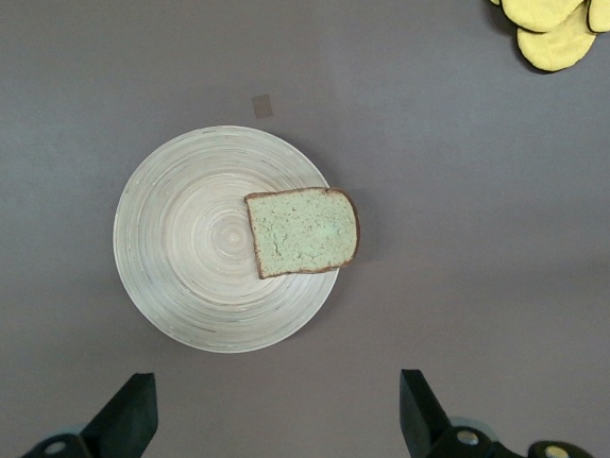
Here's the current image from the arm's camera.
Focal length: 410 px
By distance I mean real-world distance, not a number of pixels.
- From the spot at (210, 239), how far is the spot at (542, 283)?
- about 47.4 cm
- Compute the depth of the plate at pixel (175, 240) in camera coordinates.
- about 57.1 cm
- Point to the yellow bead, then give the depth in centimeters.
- not found
